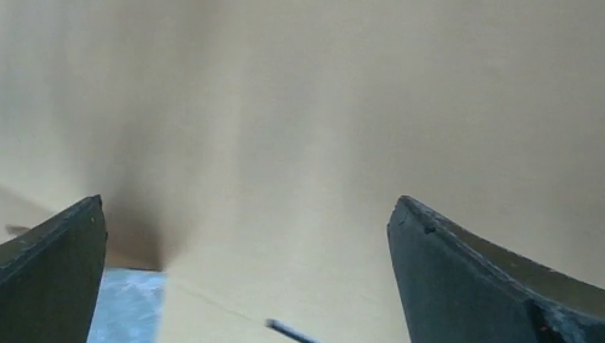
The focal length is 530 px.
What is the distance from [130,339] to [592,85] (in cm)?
24.3

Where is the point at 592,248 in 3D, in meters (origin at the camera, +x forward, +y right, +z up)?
(0.188, 0.096, -0.026)

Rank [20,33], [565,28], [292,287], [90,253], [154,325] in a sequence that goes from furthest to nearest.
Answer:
[20,33] → [154,325] → [292,287] → [565,28] → [90,253]

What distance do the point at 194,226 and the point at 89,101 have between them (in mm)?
95

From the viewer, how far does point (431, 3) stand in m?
0.203

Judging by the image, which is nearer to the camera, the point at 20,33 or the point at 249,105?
the point at 249,105

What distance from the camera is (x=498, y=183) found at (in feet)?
0.651

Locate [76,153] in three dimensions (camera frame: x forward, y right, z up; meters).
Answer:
(0.289, -0.128, 0.010)

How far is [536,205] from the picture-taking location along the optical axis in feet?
0.636

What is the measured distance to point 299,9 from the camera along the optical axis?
8.87 inches

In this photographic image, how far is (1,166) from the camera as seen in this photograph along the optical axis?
0.319 metres

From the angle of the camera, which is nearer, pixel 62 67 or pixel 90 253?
pixel 90 253

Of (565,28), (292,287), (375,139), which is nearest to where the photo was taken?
(565,28)

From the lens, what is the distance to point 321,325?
23.3cm

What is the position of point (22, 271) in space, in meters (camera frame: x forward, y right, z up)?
(0.091, -0.050, -0.018)

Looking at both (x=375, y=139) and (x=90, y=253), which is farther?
(x=375, y=139)

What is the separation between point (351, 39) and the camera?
0.217 m

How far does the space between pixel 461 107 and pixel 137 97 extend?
159mm

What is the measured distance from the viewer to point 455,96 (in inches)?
7.96

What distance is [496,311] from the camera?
0.089 m

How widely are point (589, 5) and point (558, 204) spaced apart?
0.221 ft

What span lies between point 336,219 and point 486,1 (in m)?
0.101

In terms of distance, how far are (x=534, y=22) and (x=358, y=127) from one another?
2.87 inches
